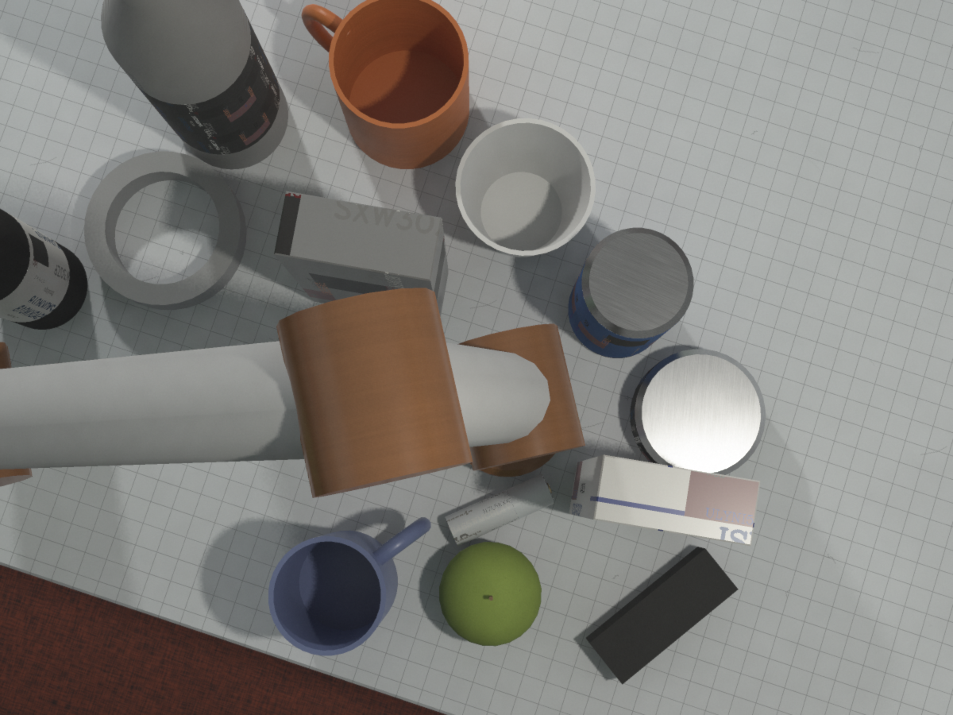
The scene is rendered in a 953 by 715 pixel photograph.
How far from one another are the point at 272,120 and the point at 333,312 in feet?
1.413

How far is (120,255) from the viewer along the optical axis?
886 mm

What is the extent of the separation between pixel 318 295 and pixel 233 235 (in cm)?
7.2

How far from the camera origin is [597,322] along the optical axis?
2.516ft

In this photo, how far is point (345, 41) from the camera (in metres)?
0.821

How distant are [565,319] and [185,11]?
1.100ft

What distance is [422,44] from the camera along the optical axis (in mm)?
880

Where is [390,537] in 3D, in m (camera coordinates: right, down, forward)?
(-0.057, 0.120, 0.867)

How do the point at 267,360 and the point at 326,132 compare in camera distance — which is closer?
the point at 267,360

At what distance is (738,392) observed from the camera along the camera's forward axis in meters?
0.842

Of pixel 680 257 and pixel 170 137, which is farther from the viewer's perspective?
pixel 170 137

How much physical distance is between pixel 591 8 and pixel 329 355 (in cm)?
52.9

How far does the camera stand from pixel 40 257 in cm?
78.8

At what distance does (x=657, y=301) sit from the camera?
0.760 metres

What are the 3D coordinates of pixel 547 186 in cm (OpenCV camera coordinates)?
(4.8, -11.7, 88.8)

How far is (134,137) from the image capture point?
0.895m

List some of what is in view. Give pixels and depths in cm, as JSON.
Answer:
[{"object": "can", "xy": [630, 292], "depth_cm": 76.1}, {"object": "mug", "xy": [397, 77], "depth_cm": 89.5}]
